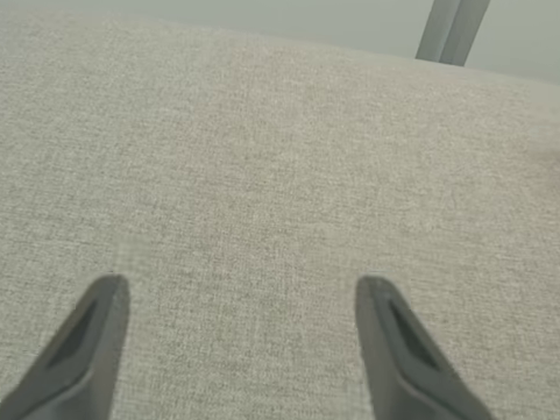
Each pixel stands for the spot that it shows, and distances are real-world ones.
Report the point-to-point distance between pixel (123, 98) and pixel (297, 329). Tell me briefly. Estimated: 0.169 meters.
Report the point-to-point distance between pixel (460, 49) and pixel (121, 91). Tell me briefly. Estimated: 0.579 meters.
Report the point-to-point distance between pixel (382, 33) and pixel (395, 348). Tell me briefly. Estimated: 0.733 meters.
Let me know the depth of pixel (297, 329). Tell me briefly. About 0.197 meters from the camera.
